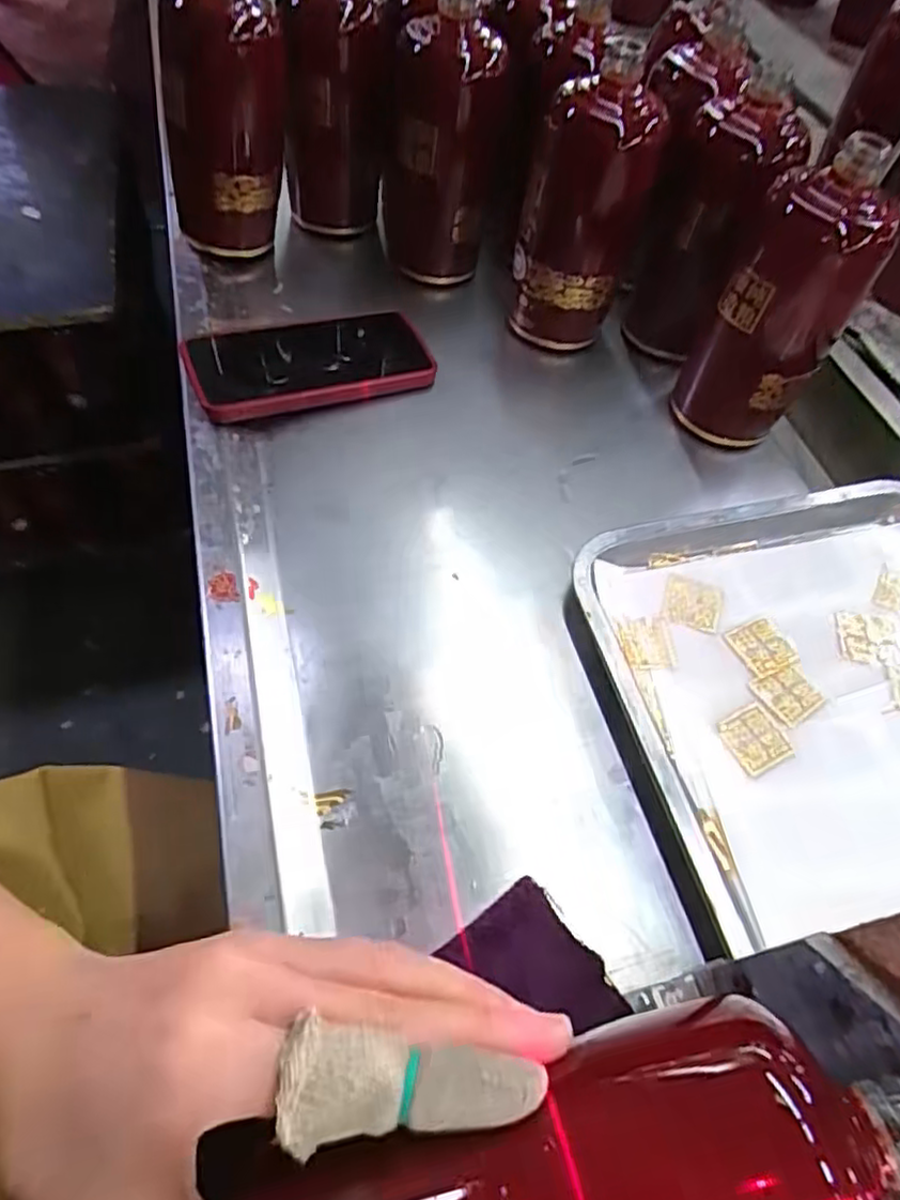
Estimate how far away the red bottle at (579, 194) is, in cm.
51.8
